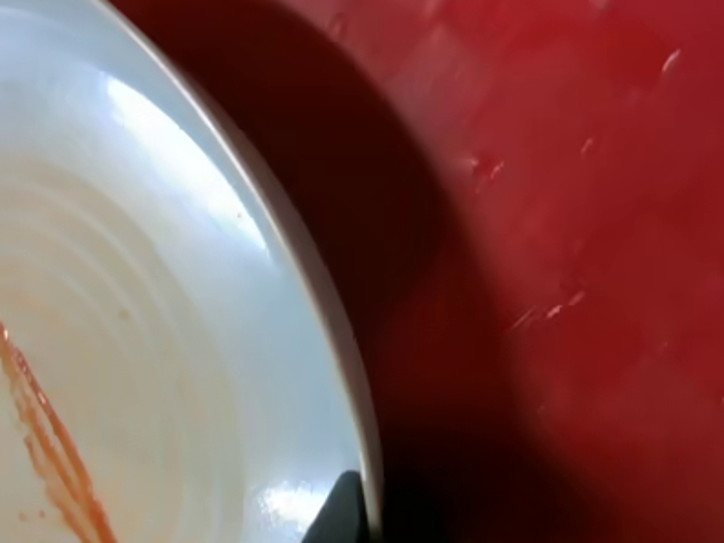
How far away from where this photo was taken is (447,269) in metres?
0.09

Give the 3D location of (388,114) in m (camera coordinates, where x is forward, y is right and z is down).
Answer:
(0.089, 0.004, -0.024)

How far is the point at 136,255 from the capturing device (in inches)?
4.19

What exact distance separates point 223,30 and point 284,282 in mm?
43

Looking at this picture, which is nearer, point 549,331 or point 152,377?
point 549,331

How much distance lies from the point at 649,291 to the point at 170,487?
3.78 inches

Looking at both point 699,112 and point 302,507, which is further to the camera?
point 302,507

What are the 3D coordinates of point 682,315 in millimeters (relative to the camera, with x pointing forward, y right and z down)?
(77, 42, 6)

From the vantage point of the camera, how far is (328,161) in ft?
0.31

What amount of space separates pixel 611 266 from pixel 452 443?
37mm

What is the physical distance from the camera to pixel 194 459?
0.374 feet

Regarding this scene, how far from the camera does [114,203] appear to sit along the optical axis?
0.346ft

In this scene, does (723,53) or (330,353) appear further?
(330,353)

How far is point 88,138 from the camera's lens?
0.10 m

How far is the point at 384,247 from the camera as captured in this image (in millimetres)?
93

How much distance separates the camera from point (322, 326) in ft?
0.30

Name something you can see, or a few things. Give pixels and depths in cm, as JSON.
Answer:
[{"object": "tray", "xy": [715, 229], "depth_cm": 7.3}, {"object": "plate", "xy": [74, 284], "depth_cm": 11.5}]

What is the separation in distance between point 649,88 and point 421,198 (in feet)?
0.11
